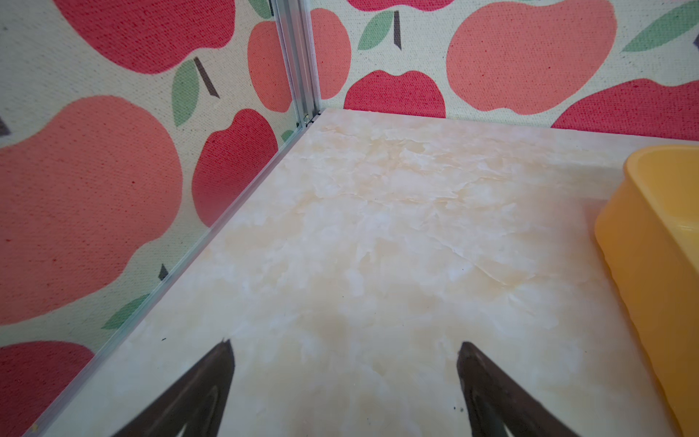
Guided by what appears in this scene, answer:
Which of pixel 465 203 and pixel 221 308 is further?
pixel 465 203

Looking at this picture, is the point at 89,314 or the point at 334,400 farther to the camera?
the point at 89,314

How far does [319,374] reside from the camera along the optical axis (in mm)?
165

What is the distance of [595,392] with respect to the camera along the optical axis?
147 mm

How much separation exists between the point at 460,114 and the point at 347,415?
42.0cm

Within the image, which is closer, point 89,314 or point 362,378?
point 362,378

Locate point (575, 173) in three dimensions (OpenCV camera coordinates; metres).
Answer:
(0.259, -0.041, 0.273)

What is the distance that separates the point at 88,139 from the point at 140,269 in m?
0.125

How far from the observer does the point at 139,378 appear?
171 millimetres

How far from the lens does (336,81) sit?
0.447 metres

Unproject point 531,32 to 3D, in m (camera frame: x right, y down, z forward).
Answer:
(0.243, -0.220, 0.317)

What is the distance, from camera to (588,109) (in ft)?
1.130

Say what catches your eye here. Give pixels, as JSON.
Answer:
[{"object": "yellow bin", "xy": [651, 265]}]

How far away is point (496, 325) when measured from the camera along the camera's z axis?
176 mm

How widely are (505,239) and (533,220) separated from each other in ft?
0.133

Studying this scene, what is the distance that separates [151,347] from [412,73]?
1.476ft

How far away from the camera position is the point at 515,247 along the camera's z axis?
21.7 cm

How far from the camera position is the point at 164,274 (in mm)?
283
